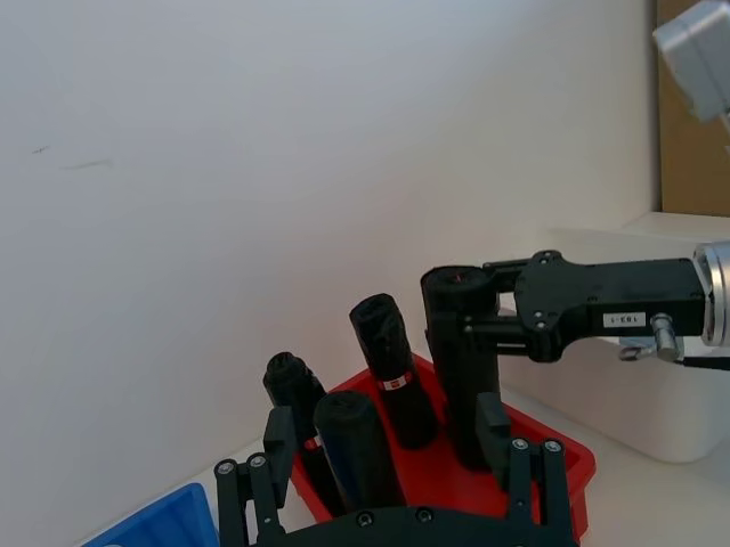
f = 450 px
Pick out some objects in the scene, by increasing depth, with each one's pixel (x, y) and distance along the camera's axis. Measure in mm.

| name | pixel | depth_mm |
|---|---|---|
| white plastic container | [666, 411] | 330 |
| blue plastic bin | [183, 517] | 389 |
| red plastic bin | [431, 475] | 415 |
| brown cardboard box | [695, 156] | 743 |

